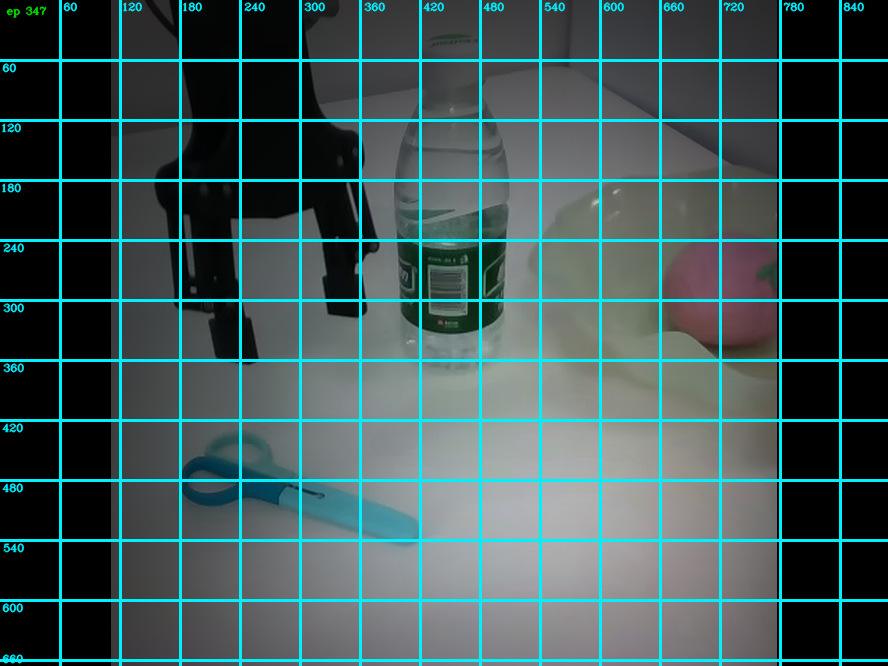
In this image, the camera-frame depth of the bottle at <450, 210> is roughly 0.425 metres.
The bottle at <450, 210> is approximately 0.058 metres in width.
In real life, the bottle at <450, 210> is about 0.178 metres long.
